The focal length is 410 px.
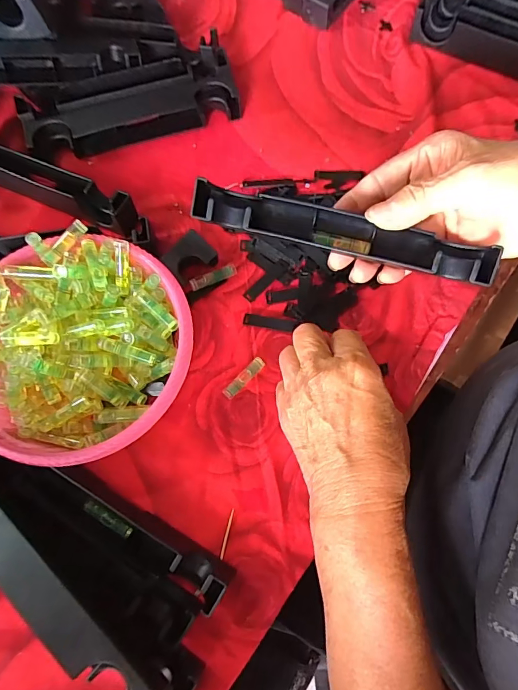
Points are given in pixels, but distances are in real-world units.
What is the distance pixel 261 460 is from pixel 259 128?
1.041 feet

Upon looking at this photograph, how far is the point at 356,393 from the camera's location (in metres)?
0.246

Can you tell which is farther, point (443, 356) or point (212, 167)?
point (212, 167)

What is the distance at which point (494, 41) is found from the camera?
1.366 feet

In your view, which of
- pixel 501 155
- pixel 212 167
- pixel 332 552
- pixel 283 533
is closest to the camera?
pixel 332 552

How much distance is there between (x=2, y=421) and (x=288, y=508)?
0.726 ft

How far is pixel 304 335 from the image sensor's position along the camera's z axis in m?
0.289

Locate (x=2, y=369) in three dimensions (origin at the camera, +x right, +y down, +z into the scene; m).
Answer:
(-0.196, 0.022, 0.327)

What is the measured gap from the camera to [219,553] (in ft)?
0.928

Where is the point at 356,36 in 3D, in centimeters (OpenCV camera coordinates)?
(10.3, -31.0, 46.5)

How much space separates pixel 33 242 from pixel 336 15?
0.379 meters

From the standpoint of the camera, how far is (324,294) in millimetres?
360

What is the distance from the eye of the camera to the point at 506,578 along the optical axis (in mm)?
193

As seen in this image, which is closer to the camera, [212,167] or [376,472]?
[376,472]

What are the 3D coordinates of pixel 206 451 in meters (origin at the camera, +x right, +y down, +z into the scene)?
(-0.040, 0.085, 0.314)

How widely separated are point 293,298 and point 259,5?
1.123 ft

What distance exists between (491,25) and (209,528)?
1.712 feet

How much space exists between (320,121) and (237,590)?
0.427 metres

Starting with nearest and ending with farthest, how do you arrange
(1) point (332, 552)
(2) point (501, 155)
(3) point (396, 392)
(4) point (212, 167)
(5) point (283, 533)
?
(1) point (332, 552), (2) point (501, 155), (5) point (283, 533), (3) point (396, 392), (4) point (212, 167)

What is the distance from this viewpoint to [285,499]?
296 millimetres

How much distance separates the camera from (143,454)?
31.8 cm

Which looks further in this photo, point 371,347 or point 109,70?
point 109,70

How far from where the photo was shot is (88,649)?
220 millimetres
